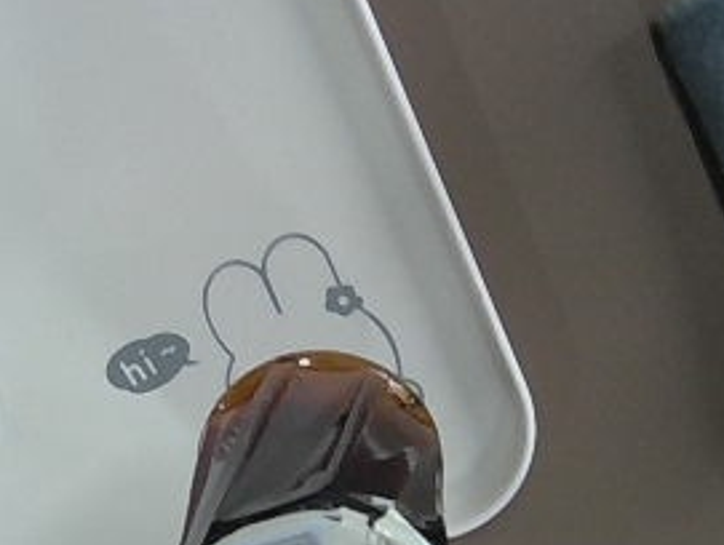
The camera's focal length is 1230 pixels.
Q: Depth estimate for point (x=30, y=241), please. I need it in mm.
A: 373
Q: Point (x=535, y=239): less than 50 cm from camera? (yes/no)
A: Yes.
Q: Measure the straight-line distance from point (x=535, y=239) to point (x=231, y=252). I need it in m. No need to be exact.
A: 0.09
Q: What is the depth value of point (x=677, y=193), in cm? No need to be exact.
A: 35
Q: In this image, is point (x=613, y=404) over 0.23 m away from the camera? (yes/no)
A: Yes.
